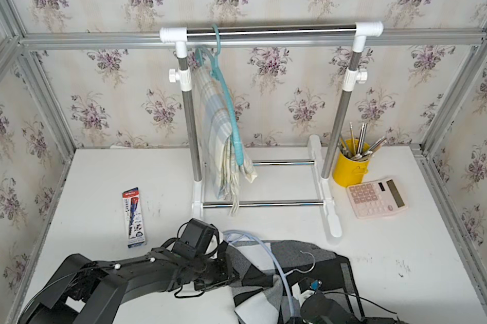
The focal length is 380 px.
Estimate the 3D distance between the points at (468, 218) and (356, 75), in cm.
60.0
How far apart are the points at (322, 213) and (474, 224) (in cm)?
43.7
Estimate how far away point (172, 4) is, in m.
0.93
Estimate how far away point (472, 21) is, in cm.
96.5
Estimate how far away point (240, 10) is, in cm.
94.7
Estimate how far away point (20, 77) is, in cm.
100.1
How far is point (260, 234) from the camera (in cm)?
101.6
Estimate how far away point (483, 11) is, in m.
0.94
